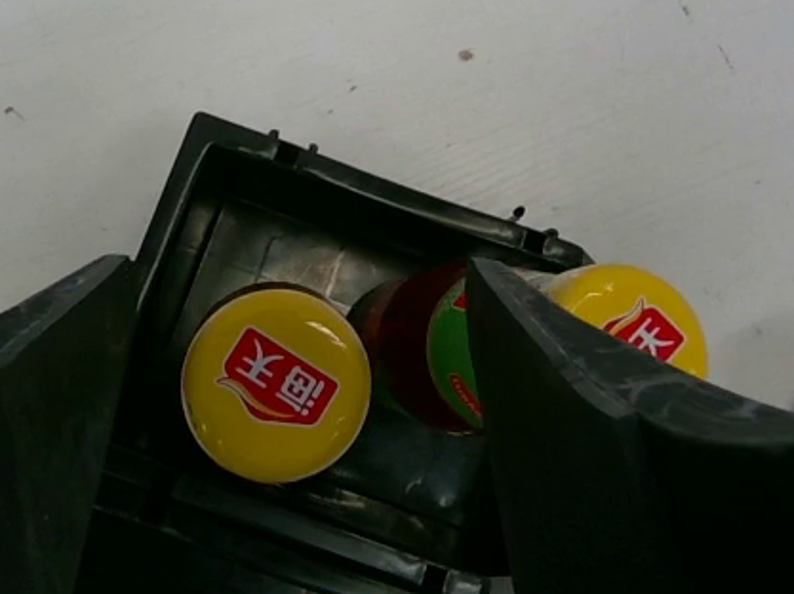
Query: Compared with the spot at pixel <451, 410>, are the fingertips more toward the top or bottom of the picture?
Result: top
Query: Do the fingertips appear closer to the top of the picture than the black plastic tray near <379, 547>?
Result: yes
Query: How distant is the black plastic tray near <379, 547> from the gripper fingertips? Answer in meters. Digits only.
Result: 0.126
